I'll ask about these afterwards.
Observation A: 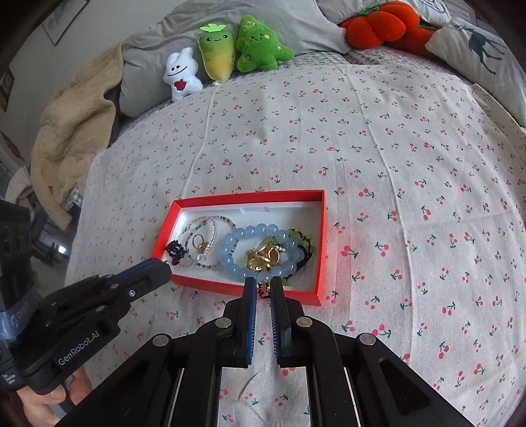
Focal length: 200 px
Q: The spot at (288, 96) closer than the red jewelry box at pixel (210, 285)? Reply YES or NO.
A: NO
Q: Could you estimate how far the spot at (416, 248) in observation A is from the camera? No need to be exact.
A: 16 centimeters
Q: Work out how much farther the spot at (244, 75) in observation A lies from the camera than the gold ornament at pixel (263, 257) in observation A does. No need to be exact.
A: 34 centimeters
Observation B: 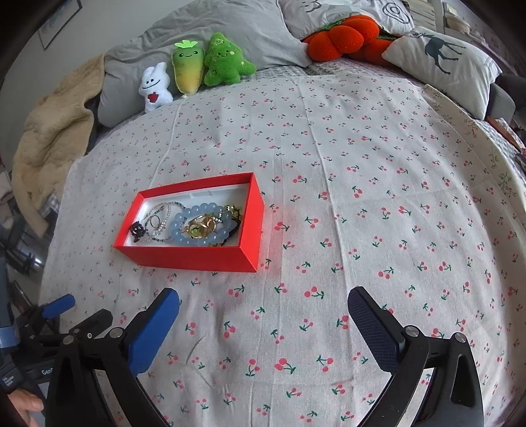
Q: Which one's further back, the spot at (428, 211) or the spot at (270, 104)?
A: The spot at (270, 104)
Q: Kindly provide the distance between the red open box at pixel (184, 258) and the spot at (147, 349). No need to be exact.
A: 14 centimeters
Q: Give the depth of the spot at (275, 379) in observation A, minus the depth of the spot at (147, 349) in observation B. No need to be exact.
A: 8 centimeters
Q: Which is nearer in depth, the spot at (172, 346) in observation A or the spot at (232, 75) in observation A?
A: The spot at (172, 346) in observation A
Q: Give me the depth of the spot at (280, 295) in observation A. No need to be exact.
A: 10 centimeters
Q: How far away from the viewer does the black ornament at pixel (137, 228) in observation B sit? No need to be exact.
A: 22 centimeters
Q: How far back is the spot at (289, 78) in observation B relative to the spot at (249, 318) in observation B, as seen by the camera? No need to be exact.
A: 21 centimeters
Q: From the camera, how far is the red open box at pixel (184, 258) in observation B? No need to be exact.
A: 20 centimeters
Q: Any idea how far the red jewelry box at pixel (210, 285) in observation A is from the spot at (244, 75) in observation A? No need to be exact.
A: 59 centimeters
